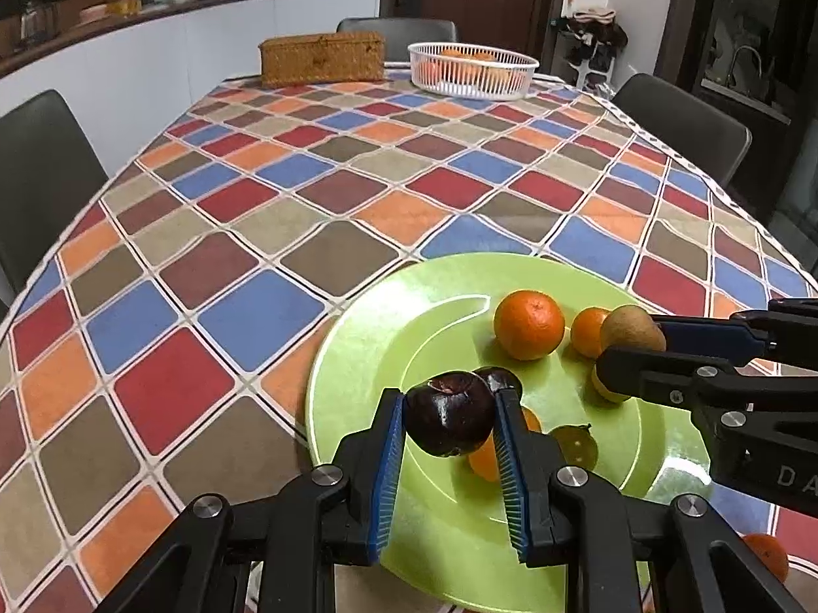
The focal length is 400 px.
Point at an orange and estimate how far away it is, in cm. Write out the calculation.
Position in the image: (527, 319)
Edge pixels: (512, 292), (544, 355)
Span in pixels = sqrt((544 - 512)^2 + (355 - 292)^2) = 71 px
Physical span ≈ 3.9 cm
Distance = focal length * physical span / span in pixels = 400 * 3.9 / 71 = 22.0 cm
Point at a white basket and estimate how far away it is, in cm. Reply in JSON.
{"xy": [505, 74], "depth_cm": 66.9}
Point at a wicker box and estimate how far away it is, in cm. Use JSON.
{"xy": [339, 57], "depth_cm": 67.0}
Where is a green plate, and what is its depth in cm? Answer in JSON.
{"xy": [426, 322], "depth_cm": 23.3}
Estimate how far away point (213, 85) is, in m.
1.416
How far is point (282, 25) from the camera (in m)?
1.339
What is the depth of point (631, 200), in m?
0.420
